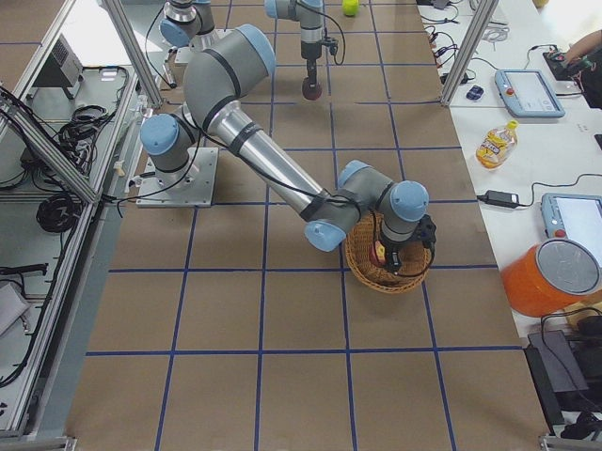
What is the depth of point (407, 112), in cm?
139.7
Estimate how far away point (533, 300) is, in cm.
96.7
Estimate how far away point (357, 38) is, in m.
1.634
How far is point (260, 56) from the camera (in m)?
0.733
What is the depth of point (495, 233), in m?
1.210
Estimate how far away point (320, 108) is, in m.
1.410
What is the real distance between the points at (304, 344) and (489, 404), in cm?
49.1
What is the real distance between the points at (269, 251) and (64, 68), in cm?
209.0
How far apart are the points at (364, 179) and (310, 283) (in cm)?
42.2
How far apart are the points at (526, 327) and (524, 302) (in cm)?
11.2
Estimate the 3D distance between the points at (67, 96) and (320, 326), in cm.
245.9
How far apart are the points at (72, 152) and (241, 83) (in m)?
1.851
